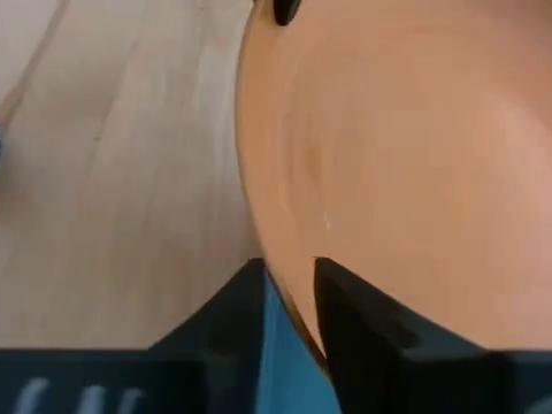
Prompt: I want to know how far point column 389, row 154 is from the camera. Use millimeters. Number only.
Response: 159

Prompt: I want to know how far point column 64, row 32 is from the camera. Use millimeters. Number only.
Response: 227

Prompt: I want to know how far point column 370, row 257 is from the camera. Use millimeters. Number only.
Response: 143

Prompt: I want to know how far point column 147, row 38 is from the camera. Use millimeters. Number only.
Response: 253

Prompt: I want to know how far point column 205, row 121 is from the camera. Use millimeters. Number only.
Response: 244

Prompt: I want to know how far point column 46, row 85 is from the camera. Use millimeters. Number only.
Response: 208

